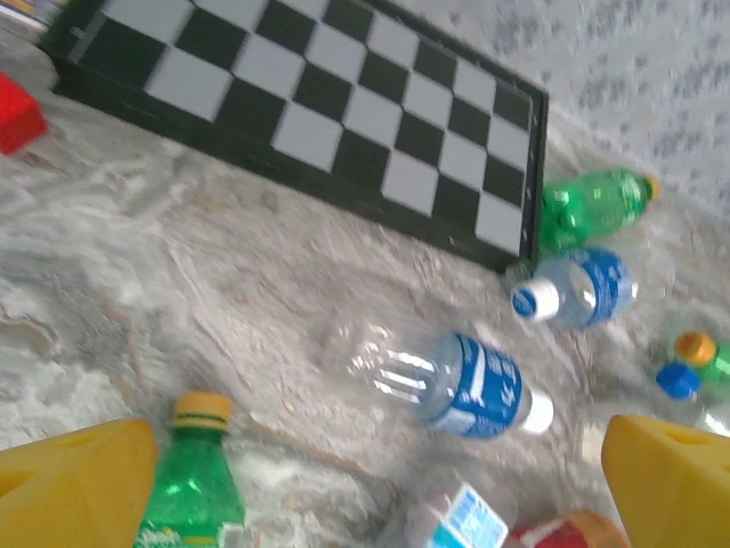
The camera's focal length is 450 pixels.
The green bottle at pixel (589, 206) lands on which side, left or right, if the image is flipped top-to-bottom?

right

If we keep only the pixel columns to the right of the green bottle at pixel (589, 206)'s center, is the red block at pixel (21, 117)'s center kept?

no

If the camera image were flipped horizontally, on which side of the orange cap at pixel (199, 410) would the red block at pixel (21, 117) appear, left or right?

right

Someone ordered these by distance from the lens, farthest first: the red block at pixel (21, 117), then the green bottle at pixel (589, 206). Is that wrong or correct?

wrong

